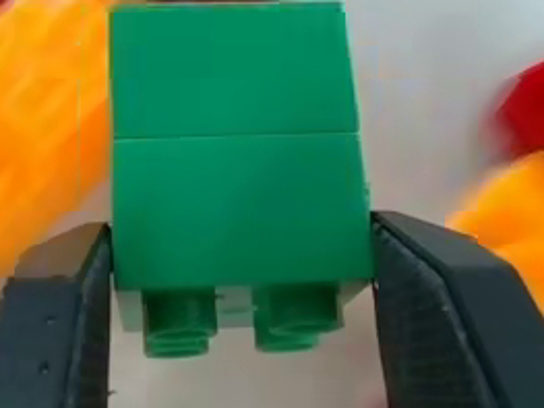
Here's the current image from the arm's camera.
(1) For the log: distance between the green block at (x=238, y=166) and the spot at pixel (x=412, y=288) (m)?
Solution: 0.027
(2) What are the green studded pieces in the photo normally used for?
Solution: Building toy models
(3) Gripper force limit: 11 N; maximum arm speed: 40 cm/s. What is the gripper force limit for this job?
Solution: The gripper force limit is 11 N.
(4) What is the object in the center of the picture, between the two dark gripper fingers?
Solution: It is a stack of green toy building bricks.
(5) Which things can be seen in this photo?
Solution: Green toy bricks, dark gripper fingers, blurry orange objects, a red object
(6) Estimate depth: the green block at (x=238, y=166). (in m)
Solution: 0.099
